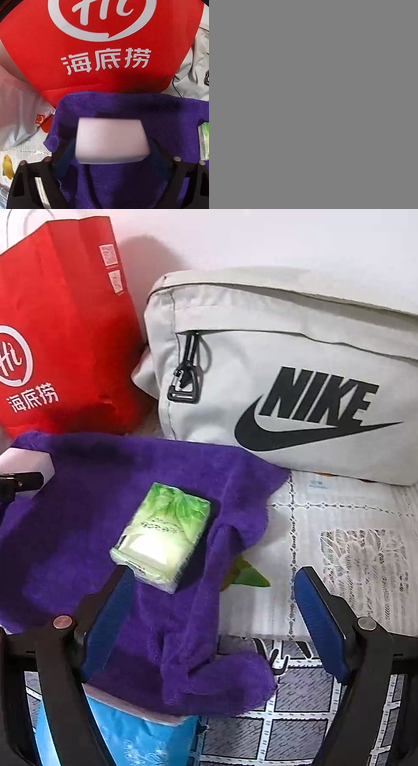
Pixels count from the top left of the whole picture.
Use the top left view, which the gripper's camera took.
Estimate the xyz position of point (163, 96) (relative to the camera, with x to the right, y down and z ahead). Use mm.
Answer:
(93, -14, 135)

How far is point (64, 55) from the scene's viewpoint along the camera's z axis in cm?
8.5

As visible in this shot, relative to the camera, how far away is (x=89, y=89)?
13.7 centimetres

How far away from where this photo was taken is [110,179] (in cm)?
10.7

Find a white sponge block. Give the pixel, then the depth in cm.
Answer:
(111, 141), 9.3 cm

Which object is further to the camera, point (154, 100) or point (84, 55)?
point (154, 100)

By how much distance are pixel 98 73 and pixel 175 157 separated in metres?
0.120

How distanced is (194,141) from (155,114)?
101 millimetres

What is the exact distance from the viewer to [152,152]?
82 millimetres

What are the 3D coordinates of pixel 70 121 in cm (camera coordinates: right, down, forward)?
(-4.7, 2.3, 13.0)

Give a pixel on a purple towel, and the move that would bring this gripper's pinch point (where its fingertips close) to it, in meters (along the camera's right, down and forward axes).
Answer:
[170, 119], offset (0.104, -0.020, 0.016)

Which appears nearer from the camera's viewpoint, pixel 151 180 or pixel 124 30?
pixel 124 30

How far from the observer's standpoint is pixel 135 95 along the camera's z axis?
137 mm

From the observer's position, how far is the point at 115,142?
9.3 cm

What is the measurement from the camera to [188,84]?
0.470ft

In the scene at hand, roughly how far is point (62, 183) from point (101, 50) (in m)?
0.155

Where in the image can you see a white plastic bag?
[6,109]

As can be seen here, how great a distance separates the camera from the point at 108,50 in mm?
86

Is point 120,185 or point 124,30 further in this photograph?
point 120,185
